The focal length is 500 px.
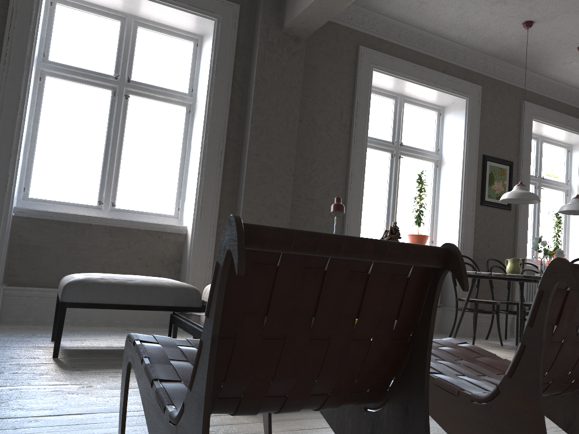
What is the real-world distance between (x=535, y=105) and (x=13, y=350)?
20.5 feet

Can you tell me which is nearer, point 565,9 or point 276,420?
point 276,420

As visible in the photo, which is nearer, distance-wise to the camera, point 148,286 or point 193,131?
point 148,286

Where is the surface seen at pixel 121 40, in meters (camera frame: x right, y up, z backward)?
(-1.71, 1.59, -4.51)

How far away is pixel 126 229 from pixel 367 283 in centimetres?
366

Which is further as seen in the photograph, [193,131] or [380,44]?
[380,44]

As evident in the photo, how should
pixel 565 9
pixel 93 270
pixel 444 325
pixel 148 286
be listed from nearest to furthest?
pixel 148 286
pixel 93 270
pixel 565 9
pixel 444 325

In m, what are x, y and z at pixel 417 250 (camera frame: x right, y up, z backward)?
(0.22, -0.07, -1.03)

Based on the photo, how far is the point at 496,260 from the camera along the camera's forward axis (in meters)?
5.85

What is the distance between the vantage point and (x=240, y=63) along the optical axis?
182 inches

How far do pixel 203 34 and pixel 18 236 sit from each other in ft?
8.04

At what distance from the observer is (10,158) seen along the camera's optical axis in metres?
3.70

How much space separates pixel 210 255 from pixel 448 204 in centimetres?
304

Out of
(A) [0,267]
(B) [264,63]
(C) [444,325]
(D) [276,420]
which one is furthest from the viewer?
(C) [444,325]

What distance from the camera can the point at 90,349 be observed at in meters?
3.17

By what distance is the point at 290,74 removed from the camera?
4635 mm

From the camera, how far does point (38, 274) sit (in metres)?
3.96

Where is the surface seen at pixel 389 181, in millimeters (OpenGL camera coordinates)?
(920, 420, -5854)

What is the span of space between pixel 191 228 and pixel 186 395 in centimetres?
348

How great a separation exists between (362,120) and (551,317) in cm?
405

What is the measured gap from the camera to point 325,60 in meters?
5.06

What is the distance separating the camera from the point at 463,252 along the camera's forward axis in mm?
5782

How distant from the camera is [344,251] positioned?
0.95 metres
